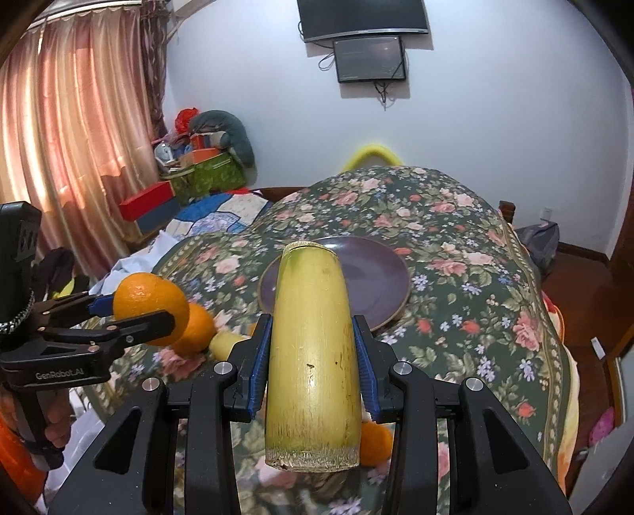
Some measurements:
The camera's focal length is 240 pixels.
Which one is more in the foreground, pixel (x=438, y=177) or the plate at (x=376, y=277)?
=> the plate at (x=376, y=277)
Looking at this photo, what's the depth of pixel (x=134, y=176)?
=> 136.5 cm
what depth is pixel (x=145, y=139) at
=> 137.6 cm
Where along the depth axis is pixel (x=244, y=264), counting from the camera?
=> 38.6 cm
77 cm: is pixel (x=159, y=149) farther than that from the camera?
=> yes
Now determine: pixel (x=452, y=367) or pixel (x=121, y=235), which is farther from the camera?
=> pixel (x=121, y=235)
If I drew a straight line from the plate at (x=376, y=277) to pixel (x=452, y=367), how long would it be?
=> 15.3 cm
